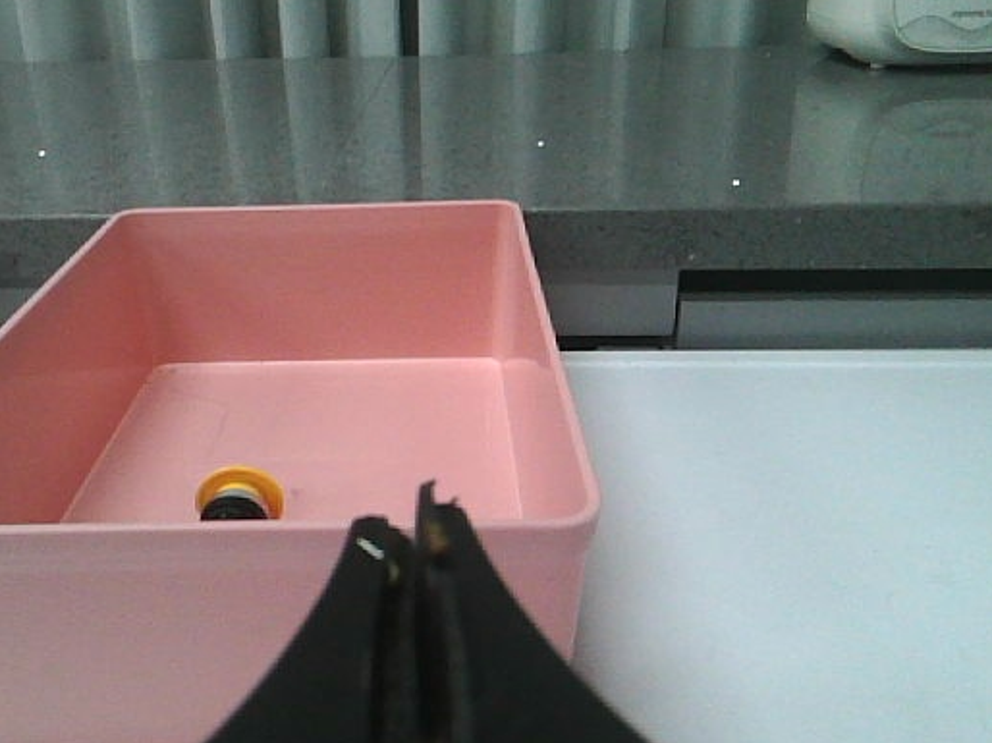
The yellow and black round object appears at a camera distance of 16.2 inches.
